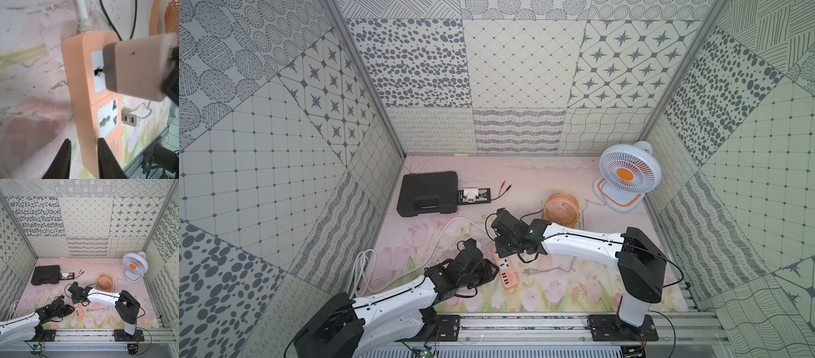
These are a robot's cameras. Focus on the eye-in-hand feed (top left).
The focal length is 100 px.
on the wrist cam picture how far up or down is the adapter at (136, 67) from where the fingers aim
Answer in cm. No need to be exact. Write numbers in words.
seven centimetres up

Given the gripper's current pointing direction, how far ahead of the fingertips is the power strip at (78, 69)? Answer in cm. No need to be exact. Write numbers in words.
two centimetres

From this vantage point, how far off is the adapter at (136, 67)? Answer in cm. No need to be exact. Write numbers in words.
seven centimetres

